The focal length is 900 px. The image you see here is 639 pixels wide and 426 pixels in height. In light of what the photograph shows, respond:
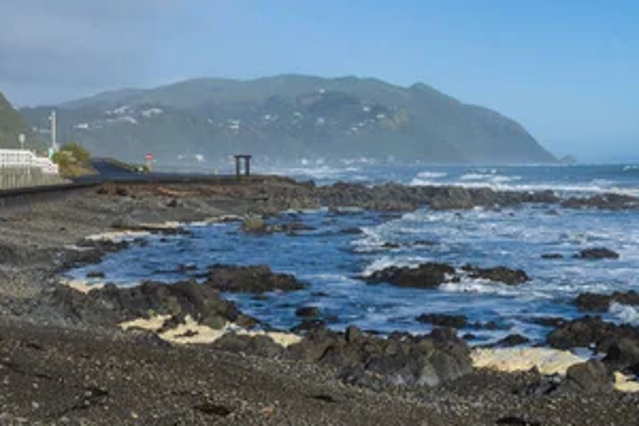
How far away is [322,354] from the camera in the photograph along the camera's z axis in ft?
52.4

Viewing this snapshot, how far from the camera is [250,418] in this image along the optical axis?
10.5m

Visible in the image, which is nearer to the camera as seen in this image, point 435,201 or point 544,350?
point 544,350

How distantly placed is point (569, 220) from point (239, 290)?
34290mm

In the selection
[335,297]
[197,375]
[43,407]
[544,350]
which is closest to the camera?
[43,407]

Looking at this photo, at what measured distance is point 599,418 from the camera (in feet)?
40.5

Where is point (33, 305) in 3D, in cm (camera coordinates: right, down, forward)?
(-598, 193, 1884)

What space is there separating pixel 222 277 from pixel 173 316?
247 inches

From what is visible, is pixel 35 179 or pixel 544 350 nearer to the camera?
pixel 544 350

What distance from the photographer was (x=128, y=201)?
1978 inches

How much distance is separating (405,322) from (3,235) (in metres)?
16.8

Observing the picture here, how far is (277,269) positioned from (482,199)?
43.3 meters

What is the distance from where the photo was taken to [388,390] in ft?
44.6

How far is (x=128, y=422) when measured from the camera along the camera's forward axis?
384 inches

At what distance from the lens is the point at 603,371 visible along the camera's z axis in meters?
14.8

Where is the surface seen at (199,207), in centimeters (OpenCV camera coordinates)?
(-704, -31, 5277)

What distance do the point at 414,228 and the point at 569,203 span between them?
25.6 metres

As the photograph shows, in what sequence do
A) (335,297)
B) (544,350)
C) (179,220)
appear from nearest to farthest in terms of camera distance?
1. (544,350)
2. (335,297)
3. (179,220)

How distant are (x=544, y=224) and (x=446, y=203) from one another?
53.4ft

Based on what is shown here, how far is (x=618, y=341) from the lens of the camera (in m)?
17.0

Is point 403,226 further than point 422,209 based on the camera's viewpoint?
No

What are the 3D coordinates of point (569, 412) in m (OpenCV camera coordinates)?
(3.46, 2.75, 12.47)

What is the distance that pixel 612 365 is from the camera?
16255mm
